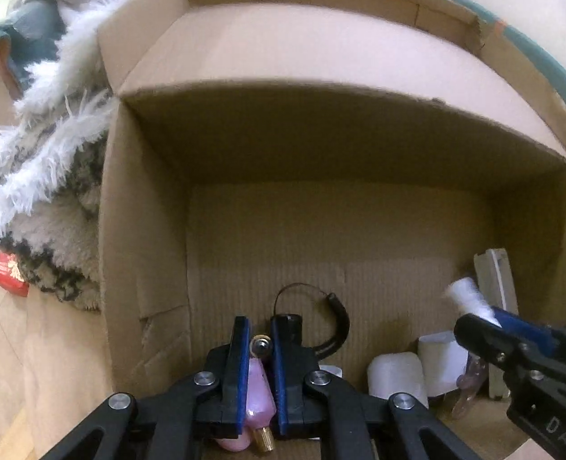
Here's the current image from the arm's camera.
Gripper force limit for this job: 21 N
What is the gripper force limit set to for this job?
21 N
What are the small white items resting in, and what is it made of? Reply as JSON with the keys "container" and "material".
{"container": "box", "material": "cardboard"}
Distance of the surface at (200, 302) from the lens, in cm? Format: JSON
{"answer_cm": 16.8}
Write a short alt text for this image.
A robot gripper reaches into a box holding a few small items.
Which one is more distant from the lens: the furry white-and-black throw at pixel (39, 180) or the open cardboard box at pixel (147, 238)? Format: JSON
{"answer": "furry white-and-black throw"}
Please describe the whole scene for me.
An open cardboard box holds a few small things, including a pink item with a gold-coloured tip, a curved black piece and some white objects. Black gripper fingers with blue parts reach in from the bottom, and another black gripper is at the right. Fluffy white, grey and black fabric lies to the left of the box.
What's the 3D distance the point at pixel (262, 345) to the open cardboard box at pixel (147, 238), in cm? Format: JSON
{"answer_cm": 10.0}
